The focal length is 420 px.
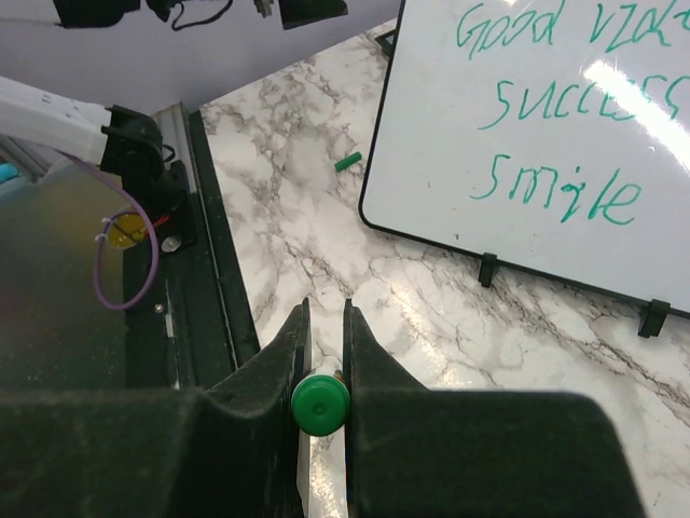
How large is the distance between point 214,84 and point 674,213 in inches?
30.12

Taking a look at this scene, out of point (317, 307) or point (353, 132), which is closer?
point (317, 307)

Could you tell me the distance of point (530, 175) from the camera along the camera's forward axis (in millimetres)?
396

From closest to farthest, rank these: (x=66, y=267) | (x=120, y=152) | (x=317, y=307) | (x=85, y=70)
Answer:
1. (x=317, y=307)
2. (x=120, y=152)
3. (x=66, y=267)
4. (x=85, y=70)

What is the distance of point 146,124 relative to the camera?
0.548 m

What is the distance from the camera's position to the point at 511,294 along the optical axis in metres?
0.427

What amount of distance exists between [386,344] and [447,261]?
116 mm

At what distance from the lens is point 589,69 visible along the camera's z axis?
1.198 feet

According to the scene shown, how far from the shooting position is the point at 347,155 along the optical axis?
0.610m

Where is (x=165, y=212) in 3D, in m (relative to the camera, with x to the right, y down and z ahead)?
(-0.266, -0.072, 0.614)

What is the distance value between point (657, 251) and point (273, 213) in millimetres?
433

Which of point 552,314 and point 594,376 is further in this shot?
point 552,314

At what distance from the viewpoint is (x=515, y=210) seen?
1.328 ft

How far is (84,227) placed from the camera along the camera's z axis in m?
0.667

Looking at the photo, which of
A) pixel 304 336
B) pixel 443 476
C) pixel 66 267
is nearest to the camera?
pixel 443 476

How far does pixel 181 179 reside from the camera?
67.1 centimetres

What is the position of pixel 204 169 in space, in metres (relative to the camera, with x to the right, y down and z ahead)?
(-0.232, -0.147, 0.681)

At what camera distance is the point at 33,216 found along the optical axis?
0.722 metres

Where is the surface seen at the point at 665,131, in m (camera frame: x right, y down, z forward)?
(0.260, -0.107, 0.343)

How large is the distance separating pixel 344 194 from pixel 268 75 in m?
0.389

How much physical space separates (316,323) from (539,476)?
437 mm

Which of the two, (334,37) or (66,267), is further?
(334,37)

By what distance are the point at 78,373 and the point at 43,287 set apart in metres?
0.186
